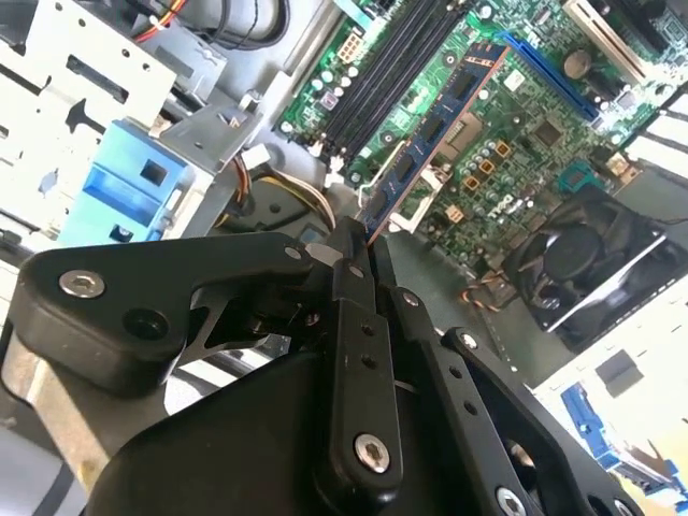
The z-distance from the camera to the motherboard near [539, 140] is 35.5 centimetres.
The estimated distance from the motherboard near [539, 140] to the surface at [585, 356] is 18.3 centimetres.
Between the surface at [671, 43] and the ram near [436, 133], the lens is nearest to the ram near [436, 133].
